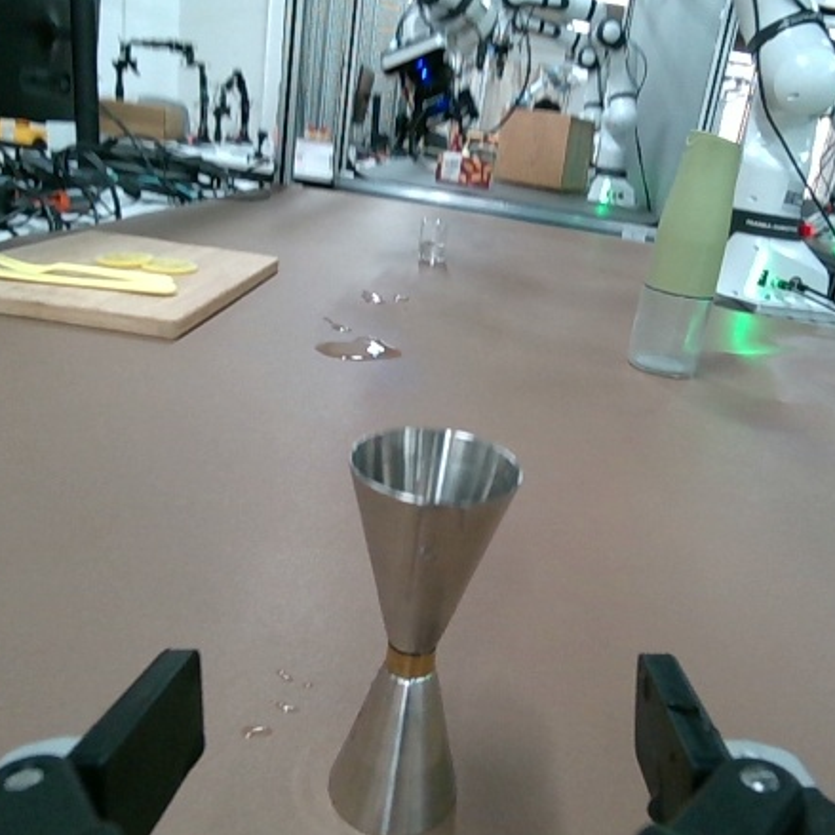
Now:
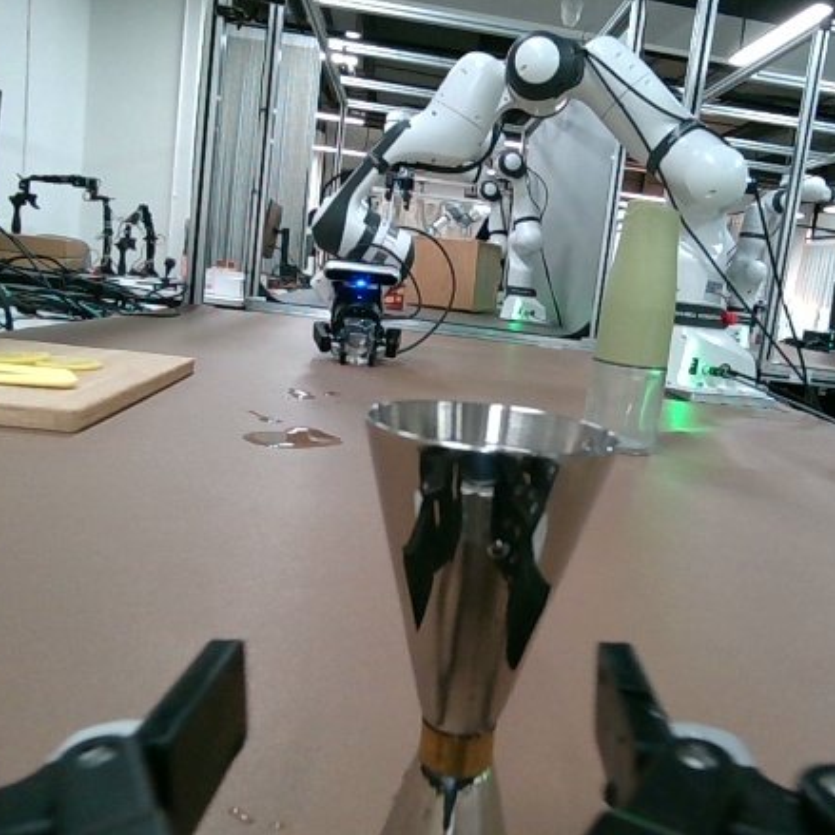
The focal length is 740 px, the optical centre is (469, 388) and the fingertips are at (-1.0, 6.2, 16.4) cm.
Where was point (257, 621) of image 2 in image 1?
[308, 530]
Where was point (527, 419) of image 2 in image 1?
[464, 459]
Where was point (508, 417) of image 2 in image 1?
[451, 458]
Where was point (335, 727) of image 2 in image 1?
[356, 619]
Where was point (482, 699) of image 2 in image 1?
[426, 633]
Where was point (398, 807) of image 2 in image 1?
[371, 691]
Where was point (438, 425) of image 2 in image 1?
[404, 464]
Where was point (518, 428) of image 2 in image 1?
[455, 471]
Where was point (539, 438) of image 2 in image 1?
[469, 480]
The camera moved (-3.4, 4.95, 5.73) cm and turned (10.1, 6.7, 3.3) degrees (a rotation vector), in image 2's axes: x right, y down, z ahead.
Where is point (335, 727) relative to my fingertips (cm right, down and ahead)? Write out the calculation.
Same point in image 1: (356, 619)
Lens distortion: small
Corrected for the turn = (356, 619) rotated by (-10.1, -6.7, -3.3) degrees = (272, 790)
Parallax in x = 272 - 335 = -63 px
Pixels from centre = 272 - 469 = -197 px
Depth = (focal length * move right - pixels from centre * move ahead) / parallax = (740 * (-3.4) - (-197) * 5.73) / (-63) = (-2516 - (-1128.81)) / (-63) = -1387.19 / (-63) = 22.0 cm
Right of the camera = (x - centre x) * depth / focal length = (335 - 469) * 22.0 / 740 = -4.0 cm
Down from the camera = (y - centre y) * depth / focal length = (727 - 388) * 22.0 / 740 = 10.1 cm
Offset = (right, down, depth) - fingertips = (-4.0, 10.1, 22.0) - (-1.0, 6.2, 16.4) = (-3.0, 3.9, 5.6) cm
Between the fingers? no
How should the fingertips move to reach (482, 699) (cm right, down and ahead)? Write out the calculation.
Same point in image 1: (426, 633)
Lens distortion: small
Corrected for the turn = (426, 633) rotated by (-10.1, -6.7, -3.3) degrees = (351, 798)
Parallax in x = 351 - 482 = -131 px
Pixels from centre = 351 - 469 = -118 px
Depth = (focal length * move right - pixels from centre * move ahead) / parallax = (740 * (-3.4) - (-118) * 5.73) / (-131) = (-2516 - (-676.14)) / (-131) = -1839.86 / (-131) = 14.0 cm
Right of the camera = (x - centre x) * depth / focal length = (482 - 469) * 14.0 / 740 = 0.2 cm
Down from the camera = (y - centre y) * depth / focal length = (699 - 388) * 14.0 / 740 = 5.9 cm
Offset = (right, down, depth) - fingertips = (0.2, 5.9, 14.0) - (-1.0, 6.2, 16.4) = (1.2, -0.3, -2.4) cm
Between the fingers? yes
